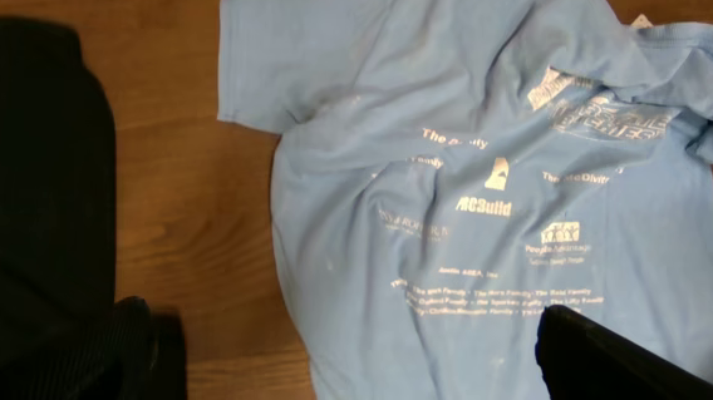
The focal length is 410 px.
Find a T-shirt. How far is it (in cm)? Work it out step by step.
Pixel: (505, 126)
Edges: (273, 174), (711, 174)
Apparent size = 711 - 273 = 438 px
Actual size ≈ 41.9 cm
Distance = focal length · actual size / apparent size = 410 · 41.9 / 438 = 39.2 cm
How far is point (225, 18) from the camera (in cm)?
36.5
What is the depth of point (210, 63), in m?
0.363
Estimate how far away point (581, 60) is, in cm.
38.3
